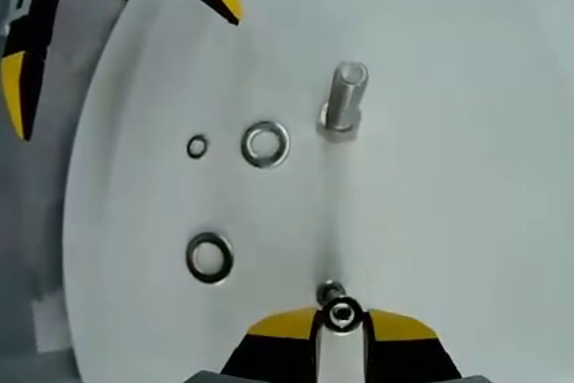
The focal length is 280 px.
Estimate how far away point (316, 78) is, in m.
0.214
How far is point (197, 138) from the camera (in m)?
0.195
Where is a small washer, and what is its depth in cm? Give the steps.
Location: (265, 126)
Opposite edges: (241, 144), (289, 144)
Apparent size = 289 − 241 = 48 px
True size ≈ 3.5 cm
Depth = focal length × true size / apparent size = 280 × 3.5 / 48 = 20.4 cm
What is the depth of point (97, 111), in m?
0.191
